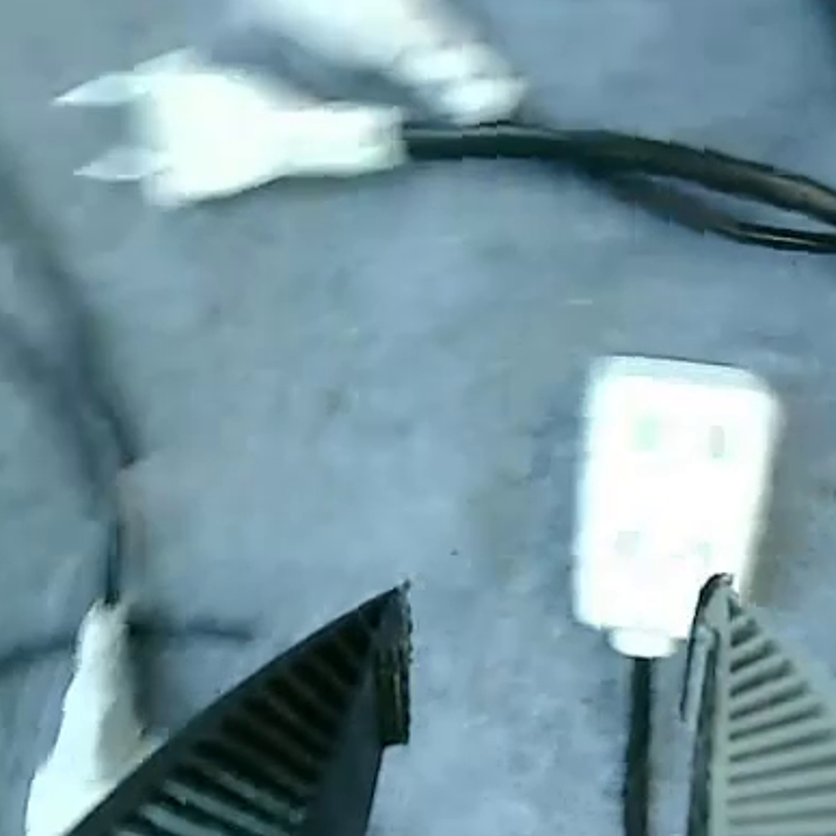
**Is the lone socket at pixel x=677, y=493 small enough across to fit a 56mm opening? (yes/no)**
Yes

**What distance is the plug at pixel x=214, y=130 from the camera at?**
163mm

**If you stretched a string from the lone socket at pixel x=677, y=493 straight to the plug at pixel x=214, y=130, how long would it be?**
99mm

